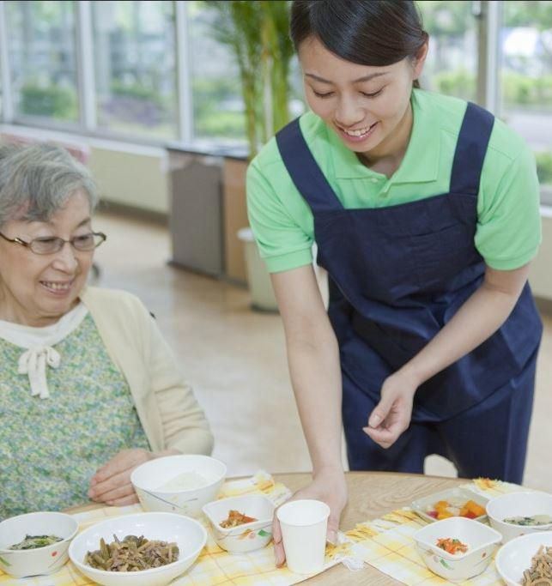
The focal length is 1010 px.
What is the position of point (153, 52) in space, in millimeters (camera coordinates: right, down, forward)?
(-938, -1837, 7688)

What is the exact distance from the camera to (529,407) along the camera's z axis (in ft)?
6.40

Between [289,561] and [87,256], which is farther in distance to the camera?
[87,256]

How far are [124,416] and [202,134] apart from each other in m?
5.71

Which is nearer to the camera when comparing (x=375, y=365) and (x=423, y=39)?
(x=423, y=39)

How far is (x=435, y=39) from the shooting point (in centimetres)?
551

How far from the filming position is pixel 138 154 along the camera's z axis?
25.4ft

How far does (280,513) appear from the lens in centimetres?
146

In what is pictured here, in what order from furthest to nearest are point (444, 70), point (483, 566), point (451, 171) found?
1. point (444, 70)
2. point (451, 171)
3. point (483, 566)

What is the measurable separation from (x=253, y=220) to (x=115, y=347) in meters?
0.39

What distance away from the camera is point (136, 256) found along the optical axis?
6.76 m

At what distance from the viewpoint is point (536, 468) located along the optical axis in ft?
10.8

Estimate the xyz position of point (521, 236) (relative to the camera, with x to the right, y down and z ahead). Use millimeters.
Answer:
(410, -95, 1680)

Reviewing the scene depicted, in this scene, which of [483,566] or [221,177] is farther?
[221,177]

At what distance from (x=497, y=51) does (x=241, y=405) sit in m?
2.52

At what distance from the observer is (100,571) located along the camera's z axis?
1367 millimetres

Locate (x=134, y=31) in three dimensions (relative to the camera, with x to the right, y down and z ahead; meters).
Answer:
(-1.11, -2.05, 7.86)

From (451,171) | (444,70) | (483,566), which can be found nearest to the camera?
(483,566)

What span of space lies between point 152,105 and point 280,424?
181 inches

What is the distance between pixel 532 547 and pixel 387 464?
2.00 feet

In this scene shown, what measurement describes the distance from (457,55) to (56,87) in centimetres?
487

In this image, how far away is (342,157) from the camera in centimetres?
174

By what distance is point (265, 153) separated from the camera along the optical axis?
176 cm
